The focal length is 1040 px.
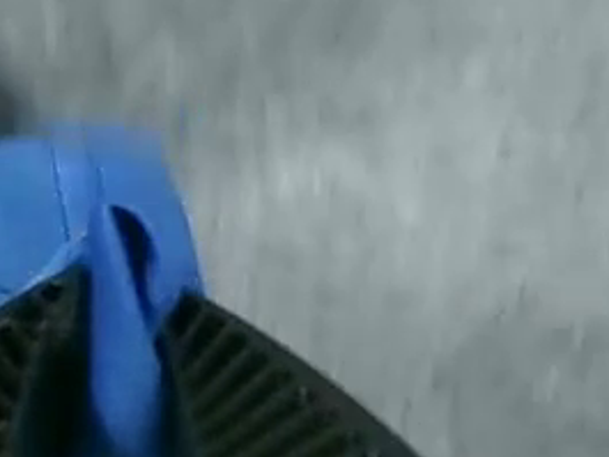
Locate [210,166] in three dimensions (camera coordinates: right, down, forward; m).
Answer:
(-0.023, -0.015, 0.261)

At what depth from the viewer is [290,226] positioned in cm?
26.7

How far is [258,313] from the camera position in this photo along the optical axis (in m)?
0.27

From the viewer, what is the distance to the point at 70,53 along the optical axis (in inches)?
9.87

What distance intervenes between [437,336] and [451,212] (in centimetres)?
3.3

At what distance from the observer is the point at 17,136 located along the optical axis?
0.26 metres

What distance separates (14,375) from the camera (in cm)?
10.7

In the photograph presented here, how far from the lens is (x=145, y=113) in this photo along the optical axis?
0.26m

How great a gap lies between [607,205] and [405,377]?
2.65 inches

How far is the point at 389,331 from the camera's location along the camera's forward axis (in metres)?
0.28

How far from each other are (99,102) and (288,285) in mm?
67

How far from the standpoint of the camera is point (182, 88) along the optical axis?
25.5 cm

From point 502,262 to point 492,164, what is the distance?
0.085 ft

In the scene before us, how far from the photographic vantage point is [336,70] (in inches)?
10.16

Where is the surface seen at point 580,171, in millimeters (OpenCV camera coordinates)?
(68, -15, 271)

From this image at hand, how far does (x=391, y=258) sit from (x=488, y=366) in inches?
1.52

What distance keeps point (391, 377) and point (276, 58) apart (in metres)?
0.09

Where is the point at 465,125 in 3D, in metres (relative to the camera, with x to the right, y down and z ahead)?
(0.040, -0.026, 0.265)
